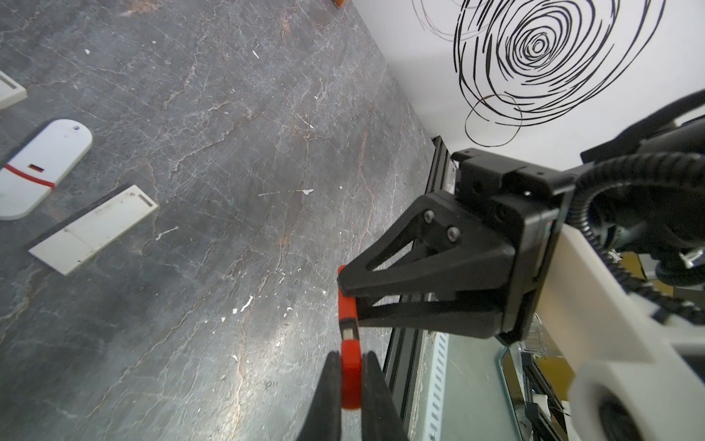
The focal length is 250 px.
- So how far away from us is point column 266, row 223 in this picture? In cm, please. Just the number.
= 22.5
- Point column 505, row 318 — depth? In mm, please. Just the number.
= 129
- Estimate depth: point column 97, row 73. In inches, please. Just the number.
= 6.5
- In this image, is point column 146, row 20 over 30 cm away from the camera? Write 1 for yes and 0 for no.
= 0
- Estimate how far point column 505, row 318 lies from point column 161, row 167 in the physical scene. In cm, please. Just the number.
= 23.8
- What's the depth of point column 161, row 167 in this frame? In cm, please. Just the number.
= 17.7
